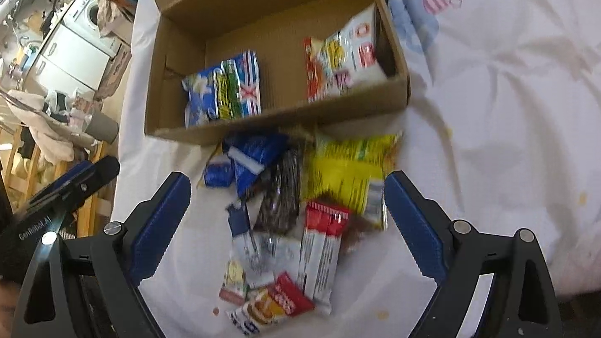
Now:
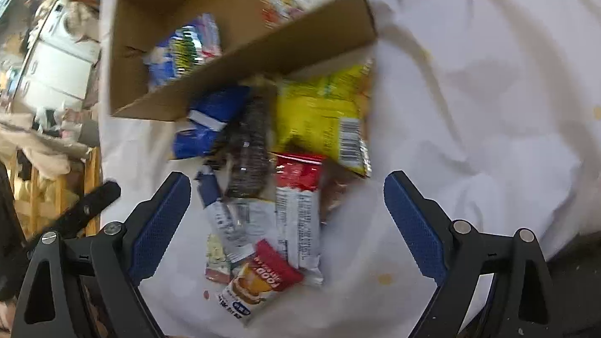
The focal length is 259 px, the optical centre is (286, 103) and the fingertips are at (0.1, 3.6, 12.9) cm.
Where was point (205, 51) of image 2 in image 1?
[246, 90]
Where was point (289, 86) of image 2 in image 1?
[327, 144]
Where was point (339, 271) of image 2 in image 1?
[346, 304]
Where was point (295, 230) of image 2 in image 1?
[316, 268]
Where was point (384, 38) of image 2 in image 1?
[414, 108]
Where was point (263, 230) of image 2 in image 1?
[285, 264]
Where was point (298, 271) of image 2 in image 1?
[311, 301]
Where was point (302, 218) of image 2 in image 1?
[324, 258]
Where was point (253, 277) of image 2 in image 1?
[269, 302]
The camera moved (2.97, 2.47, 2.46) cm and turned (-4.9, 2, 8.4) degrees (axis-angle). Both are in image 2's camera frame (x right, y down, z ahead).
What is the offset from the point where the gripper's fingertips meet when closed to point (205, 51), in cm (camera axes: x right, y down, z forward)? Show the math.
Match in image 1: (246, 90)
Lens distortion: too large to triangulate
Depth by eye ≈ 28.7 cm
Right of the camera ≈ -9.4 cm
Down from the camera ≈ -6.0 cm
From the fingertips = (right, down, depth) - fingertips = (-9.4, -6.0, 28.7) - (0.1, 3.6, 12.9) = (-9.5, -9.6, 15.8) cm
If I closed now, would that point be between the fingertips? no
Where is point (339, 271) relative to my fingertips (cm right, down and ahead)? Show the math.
Match in image 1: (346, 304)
Lens distortion: too large to triangulate
Depth by eye ≈ 16.0 cm
Right of the camera ≈ 3.9 cm
Down from the camera ≈ 12.4 cm
From the fingertips = (right, down, depth) - fingertips = (3.9, 12.4, 16.0) - (0.1, 3.6, 12.9) = (3.8, 8.8, 3.1) cm
If I closed now, would that point be between the fingertips? no
